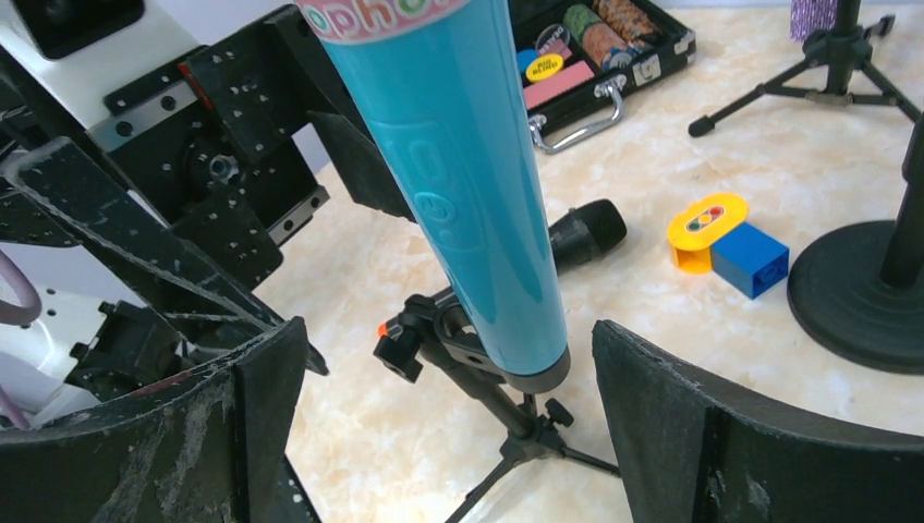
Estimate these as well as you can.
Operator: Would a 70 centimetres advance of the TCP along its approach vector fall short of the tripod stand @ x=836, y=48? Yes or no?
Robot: no
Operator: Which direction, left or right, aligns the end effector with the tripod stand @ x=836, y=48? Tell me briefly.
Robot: Relative to the gripper, the tripod stand @ x=836, y=48 is on the right.
